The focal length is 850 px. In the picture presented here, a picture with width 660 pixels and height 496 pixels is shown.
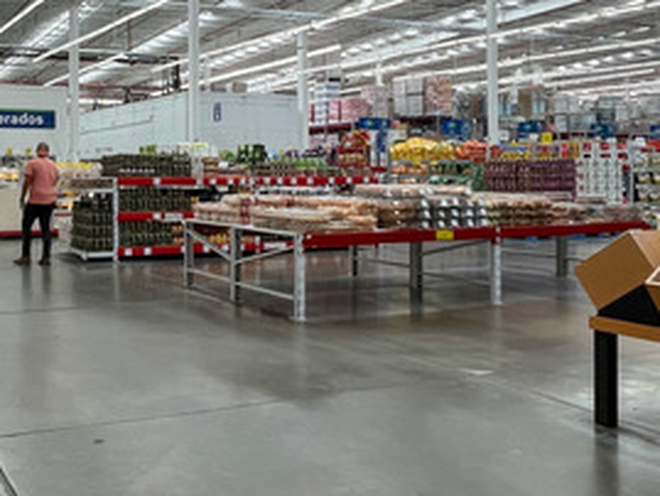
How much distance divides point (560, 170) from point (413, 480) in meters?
9.15

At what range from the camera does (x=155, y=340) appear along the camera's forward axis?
5728mm

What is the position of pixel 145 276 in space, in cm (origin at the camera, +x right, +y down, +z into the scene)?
(-211, 32, 957)

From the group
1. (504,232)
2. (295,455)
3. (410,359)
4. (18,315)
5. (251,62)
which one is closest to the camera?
(295,455)

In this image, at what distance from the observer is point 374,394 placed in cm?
445

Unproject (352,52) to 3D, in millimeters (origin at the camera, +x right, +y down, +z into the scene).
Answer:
(405, -5859, 27699)

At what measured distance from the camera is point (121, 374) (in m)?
4.65

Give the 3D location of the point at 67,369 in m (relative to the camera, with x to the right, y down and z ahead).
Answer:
(-1.52, 0.70, 4.71)

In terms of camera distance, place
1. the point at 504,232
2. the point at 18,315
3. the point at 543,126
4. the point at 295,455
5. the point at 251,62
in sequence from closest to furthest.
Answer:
the point at 295,455
the point at 18,315
the point at 504,232
the point at 543,126
the point at 251,62

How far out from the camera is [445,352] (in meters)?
5.69

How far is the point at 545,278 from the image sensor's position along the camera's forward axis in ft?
33.7

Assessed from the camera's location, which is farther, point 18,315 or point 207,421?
point 18,315

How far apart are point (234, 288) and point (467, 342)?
2370mm

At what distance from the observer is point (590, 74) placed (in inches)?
1343

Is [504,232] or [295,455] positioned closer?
[295,455]

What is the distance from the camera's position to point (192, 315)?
687 centimetres

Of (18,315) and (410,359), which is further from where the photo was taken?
(18,315)

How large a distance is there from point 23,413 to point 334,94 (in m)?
19.5

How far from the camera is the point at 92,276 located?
9424mm

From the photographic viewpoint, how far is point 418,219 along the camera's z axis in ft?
25.0

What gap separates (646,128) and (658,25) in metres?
5.97

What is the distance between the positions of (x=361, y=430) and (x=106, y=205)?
7.97m

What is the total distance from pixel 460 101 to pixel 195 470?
57.7 ft
